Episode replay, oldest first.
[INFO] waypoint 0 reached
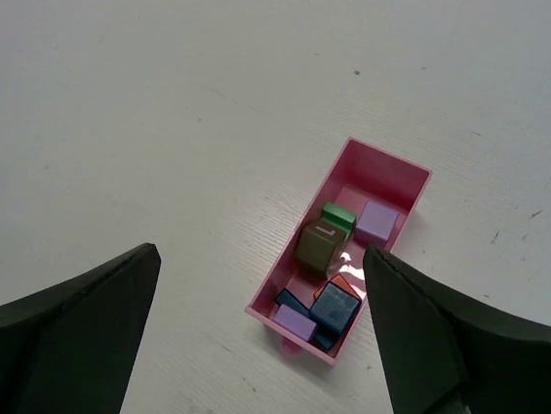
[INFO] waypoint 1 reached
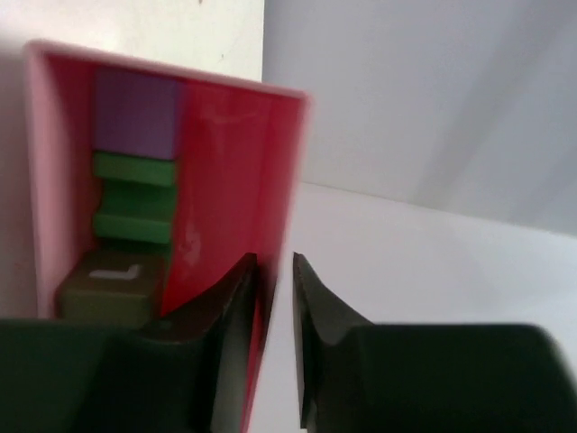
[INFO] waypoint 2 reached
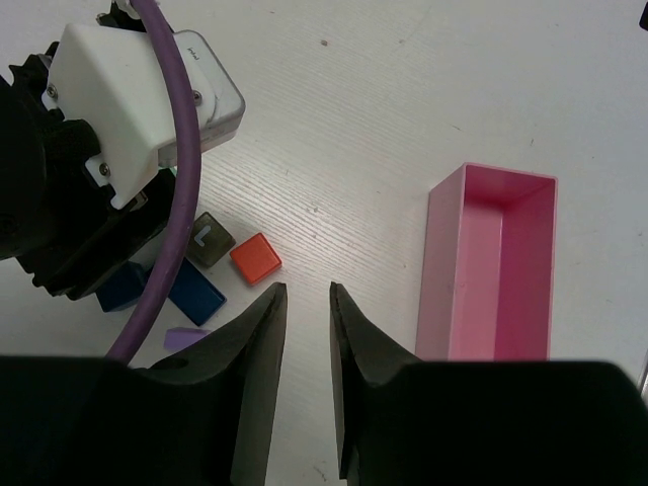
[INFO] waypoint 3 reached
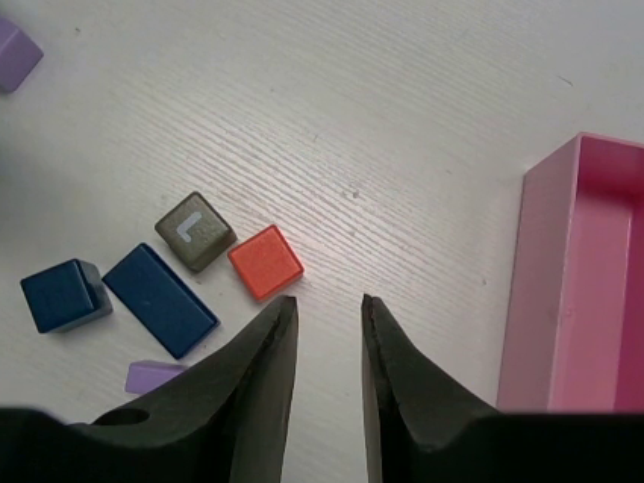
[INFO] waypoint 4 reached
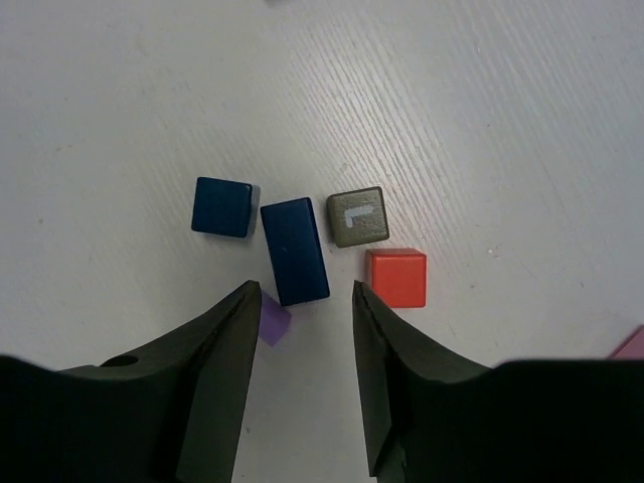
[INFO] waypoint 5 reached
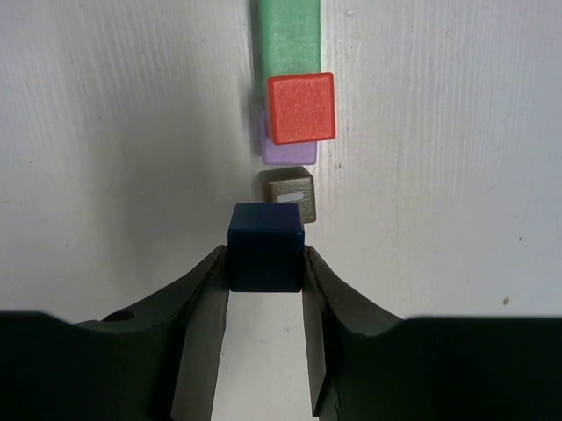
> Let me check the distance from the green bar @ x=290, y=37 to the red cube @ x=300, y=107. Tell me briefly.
About 4.6 cm, straight-line.
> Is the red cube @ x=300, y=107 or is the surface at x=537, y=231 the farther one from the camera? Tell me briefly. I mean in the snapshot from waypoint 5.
Looks like the surface at x=537, y=231.
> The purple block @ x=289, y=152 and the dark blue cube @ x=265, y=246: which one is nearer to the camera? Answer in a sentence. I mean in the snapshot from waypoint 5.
That would be the dark blue cube.
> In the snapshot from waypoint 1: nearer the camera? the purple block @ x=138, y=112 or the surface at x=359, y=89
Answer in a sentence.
The purple block @ x=138, y=112 is nearer the lens.
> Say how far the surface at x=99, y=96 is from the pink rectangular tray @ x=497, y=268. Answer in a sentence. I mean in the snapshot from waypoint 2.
My estimate is 32.1 cm.
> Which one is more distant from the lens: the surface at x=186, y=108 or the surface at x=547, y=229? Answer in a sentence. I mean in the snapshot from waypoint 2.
The surface at x=547, y=229 sits farther back.
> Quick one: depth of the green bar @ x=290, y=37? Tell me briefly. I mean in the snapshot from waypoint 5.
17.3 cm or so.
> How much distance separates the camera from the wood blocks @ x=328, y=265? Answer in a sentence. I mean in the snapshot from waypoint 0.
That's 30.6 cm.
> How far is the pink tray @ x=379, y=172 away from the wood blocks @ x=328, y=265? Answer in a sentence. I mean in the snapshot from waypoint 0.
My estimate is 9.8 cm.
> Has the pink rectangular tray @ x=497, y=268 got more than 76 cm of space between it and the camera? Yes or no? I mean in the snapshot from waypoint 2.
No.
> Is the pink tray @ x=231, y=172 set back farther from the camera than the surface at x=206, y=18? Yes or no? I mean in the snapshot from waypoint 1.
No.
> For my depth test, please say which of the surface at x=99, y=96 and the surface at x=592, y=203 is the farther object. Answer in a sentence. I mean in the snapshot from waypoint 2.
It would be the surface at x=592, y=203.
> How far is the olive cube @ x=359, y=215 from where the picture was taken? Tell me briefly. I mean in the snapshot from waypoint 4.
Somewhere near 21.1 cm.
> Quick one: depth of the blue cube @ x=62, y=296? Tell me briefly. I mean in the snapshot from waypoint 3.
Around 30.2 cm.
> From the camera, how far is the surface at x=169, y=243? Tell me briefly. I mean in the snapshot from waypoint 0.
About 38.8 cm.
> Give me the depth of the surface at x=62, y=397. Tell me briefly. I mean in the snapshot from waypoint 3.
Looks like 32.2 cm.
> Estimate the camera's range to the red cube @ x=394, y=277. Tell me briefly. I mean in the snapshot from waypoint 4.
Close to 21.5 cm.
